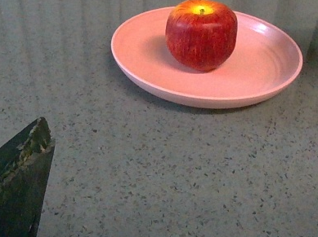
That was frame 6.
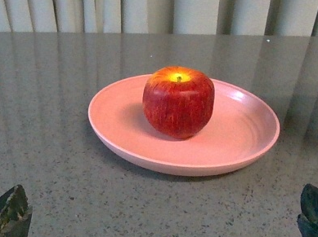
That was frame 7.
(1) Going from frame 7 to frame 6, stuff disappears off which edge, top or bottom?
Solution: Top.
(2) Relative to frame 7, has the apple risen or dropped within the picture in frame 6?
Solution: Risen.
